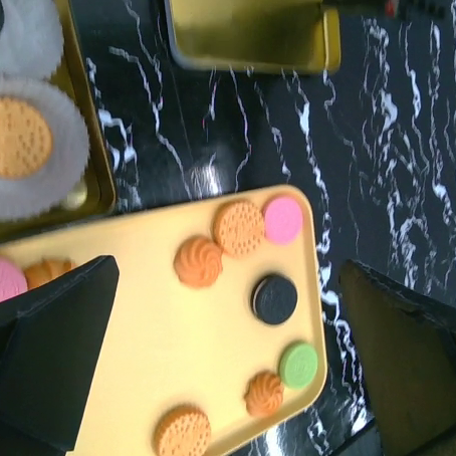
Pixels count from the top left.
Of the orange swirl or the orange cookie, which would a right-moving sweep hit last?

The orange swirl.

Reading the image from its top edge downward, does the orange swirl come before the orange cookie?

No.

Does the left side of the frame lie nearer to the orange cookie than the right side does?

Yes.

